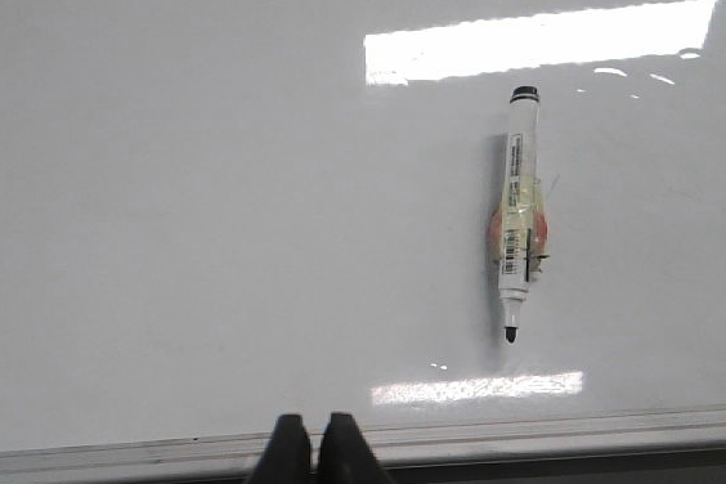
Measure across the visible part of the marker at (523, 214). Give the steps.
Actual size ≈ 2.5 cm
Endpoints: (494, 214), (542, 214)
Size in the image = 542 - 494 = 48 px
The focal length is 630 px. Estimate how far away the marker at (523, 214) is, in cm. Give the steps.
Distance = focal length * actual size / size in the image = 630 * 2.5 / 48 = 32.8 cm
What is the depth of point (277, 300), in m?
0.341
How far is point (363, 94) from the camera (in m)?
0.373
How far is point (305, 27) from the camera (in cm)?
38.7
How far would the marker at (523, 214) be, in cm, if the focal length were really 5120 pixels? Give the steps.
Distance = focal length * actual size / size in the image = 5120 * 2.5 / 48 = 266.7 cm
